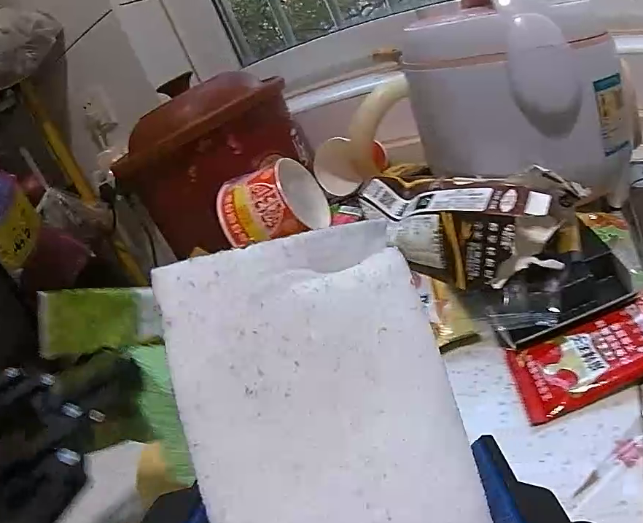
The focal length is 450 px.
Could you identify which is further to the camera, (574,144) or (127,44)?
(127,44)

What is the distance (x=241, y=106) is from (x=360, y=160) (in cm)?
13.9

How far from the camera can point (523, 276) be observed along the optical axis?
0.871ft

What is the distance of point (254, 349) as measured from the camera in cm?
9.1

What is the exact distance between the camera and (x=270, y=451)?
0.269 ft

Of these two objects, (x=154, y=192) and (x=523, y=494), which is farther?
(x=154, y=192)

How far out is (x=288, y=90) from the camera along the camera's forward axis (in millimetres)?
696

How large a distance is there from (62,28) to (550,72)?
771mm

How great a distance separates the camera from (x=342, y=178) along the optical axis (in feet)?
1.781

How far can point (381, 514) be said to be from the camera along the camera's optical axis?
3.09 inches

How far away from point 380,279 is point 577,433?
0.174 m

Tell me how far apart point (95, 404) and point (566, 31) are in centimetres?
37.7

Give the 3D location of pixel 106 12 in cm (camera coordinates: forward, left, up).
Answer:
(59.3, 35.1, 42.1)

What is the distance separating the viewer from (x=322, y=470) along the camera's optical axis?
8.1 cm

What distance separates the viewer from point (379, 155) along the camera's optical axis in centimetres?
51.1

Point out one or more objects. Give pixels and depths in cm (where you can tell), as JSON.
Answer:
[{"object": "orange noodle cup", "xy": [272, 208], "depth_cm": 37.7}, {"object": "green wrapper", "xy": [96, 316]}, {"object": "brown torn packet", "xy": [483, 234], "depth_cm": 27.4}, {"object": "white speckled bag", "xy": [321, 416], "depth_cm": 8.7}, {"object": "rice cooker", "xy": [519, 79], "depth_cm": 28.4}, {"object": "brown pot", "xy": [221, 153], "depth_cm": 44.9}]

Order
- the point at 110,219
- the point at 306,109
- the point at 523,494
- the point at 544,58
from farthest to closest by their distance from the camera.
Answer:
the point at 110,219 > the point at 306,109 > the point at 544,58 > the point at 523,494

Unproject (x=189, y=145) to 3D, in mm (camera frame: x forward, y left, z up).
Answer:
(437, 135, 122)
